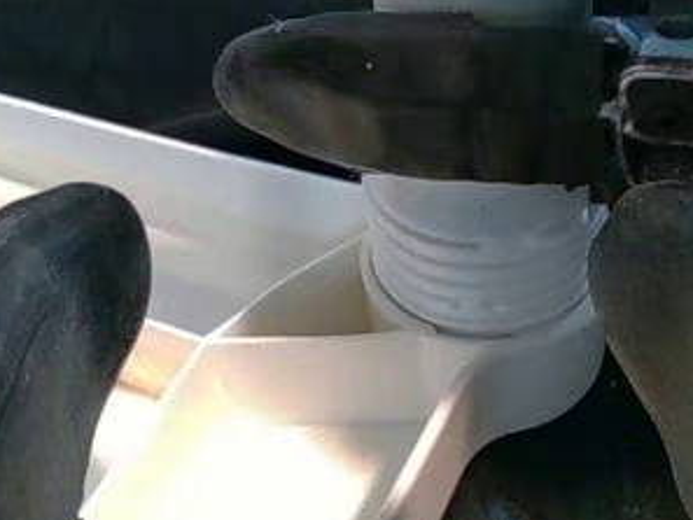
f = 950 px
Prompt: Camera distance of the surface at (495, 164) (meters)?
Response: 0.144m.

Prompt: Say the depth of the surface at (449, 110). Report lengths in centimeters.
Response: 14.1cm.

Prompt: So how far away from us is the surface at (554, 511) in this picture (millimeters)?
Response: 190mm.

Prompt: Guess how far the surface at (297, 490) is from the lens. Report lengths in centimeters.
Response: 18.4cm.

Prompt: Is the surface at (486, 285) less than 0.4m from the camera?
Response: Yes.

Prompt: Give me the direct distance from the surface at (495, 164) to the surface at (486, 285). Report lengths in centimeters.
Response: 3.7cm.

